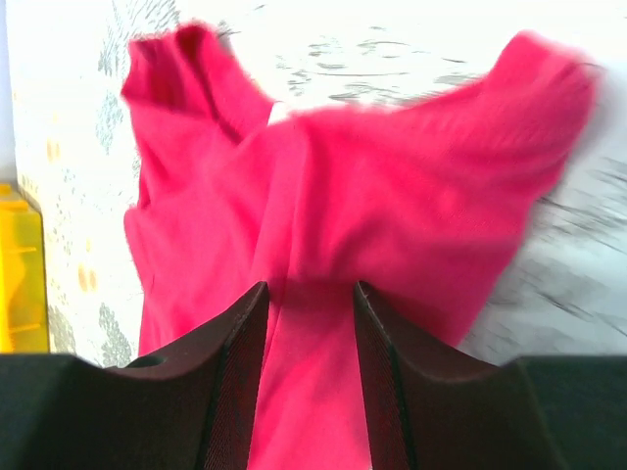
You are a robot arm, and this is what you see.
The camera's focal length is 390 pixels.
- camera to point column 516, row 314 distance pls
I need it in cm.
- 11.5 cm
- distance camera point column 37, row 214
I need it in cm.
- 54.9 cm
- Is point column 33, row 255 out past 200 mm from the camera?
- yep
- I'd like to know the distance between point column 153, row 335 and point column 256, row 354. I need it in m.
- 0.208 m
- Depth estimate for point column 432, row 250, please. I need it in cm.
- 12.2 cm
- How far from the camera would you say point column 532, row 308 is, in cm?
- 11.1 cm
